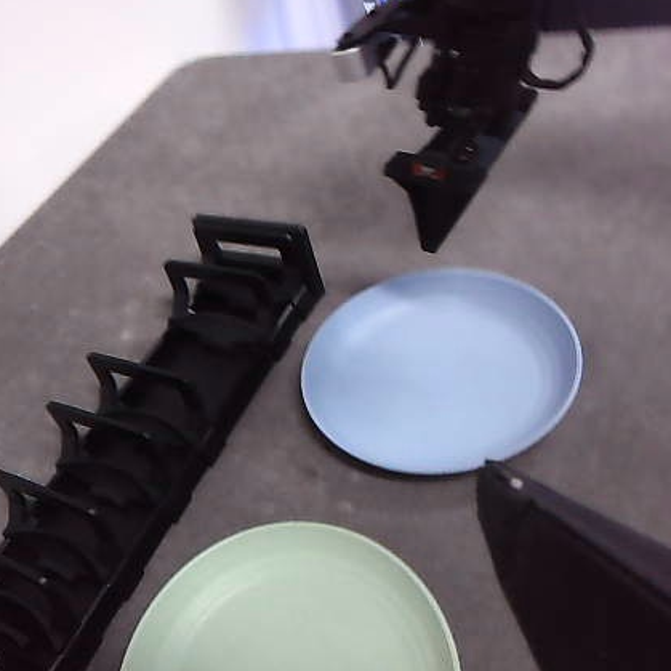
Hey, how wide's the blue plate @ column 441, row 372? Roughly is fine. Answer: 20 cm.
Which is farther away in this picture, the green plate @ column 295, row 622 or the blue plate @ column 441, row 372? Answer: The blue plate.
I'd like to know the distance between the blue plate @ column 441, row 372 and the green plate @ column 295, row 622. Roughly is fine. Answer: 22 cm.
